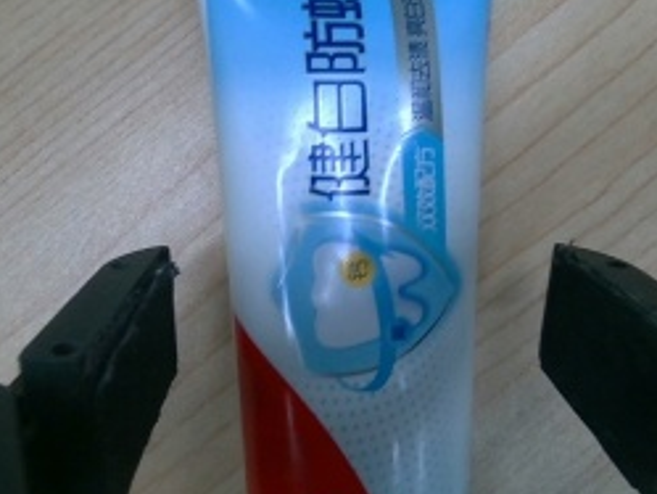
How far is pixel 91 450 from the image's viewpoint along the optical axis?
0.213 ft

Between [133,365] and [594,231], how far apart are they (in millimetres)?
93

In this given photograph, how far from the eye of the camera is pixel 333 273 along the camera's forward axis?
0.094 metres

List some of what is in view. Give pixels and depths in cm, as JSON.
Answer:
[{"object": "toothpaste tube", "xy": [352, 239], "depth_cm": 9.5}]

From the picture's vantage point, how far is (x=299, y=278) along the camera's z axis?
9.4 cm

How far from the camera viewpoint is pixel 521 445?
12.2 cm

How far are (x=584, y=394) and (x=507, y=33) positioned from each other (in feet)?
0.233

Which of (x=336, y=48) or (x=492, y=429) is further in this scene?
(x=492, y=429)

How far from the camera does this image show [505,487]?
0.402ft

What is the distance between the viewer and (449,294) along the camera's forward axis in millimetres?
98

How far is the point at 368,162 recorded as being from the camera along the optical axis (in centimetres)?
9.6

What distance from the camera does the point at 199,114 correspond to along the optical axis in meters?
0.117

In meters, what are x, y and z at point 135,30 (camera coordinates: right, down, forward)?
(-0.039, -0.044, 0.115)

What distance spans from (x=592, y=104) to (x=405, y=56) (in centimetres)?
4.4

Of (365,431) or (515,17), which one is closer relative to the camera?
(365,431)

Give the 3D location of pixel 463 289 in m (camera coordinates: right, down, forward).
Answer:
(0.023, 0.007, 0.099)
